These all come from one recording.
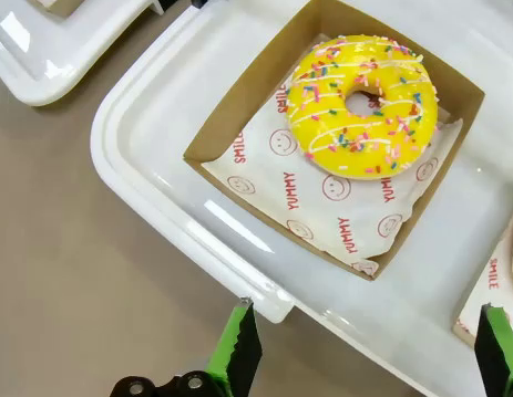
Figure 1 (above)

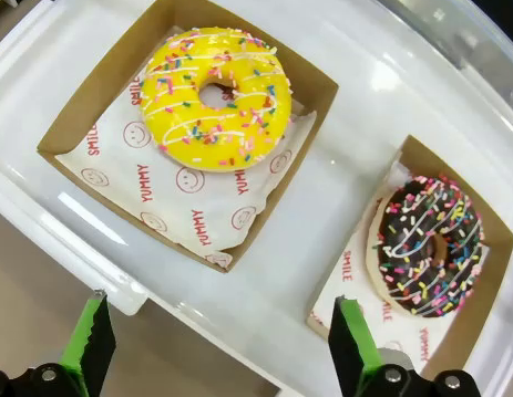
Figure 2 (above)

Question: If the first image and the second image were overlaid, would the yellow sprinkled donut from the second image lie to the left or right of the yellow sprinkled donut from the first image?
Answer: left

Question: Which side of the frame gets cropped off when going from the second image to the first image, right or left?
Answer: right

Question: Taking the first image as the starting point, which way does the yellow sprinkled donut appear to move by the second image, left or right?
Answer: left

